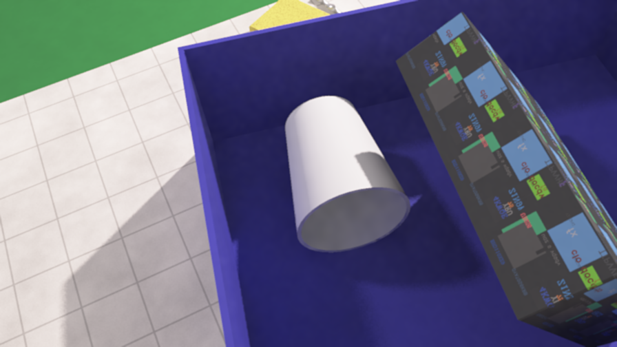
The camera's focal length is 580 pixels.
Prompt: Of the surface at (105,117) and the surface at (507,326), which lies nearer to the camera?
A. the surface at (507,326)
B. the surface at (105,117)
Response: A

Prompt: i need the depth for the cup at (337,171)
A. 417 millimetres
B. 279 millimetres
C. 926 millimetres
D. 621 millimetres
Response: A

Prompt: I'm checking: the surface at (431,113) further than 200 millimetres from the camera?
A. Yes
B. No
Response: A

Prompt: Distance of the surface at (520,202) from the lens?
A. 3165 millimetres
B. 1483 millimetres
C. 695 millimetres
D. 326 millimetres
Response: D

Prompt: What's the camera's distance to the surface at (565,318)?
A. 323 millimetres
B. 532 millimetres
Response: A

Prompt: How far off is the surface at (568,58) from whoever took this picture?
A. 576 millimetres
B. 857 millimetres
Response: A

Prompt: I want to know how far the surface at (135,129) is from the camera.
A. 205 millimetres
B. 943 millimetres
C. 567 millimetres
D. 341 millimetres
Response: C

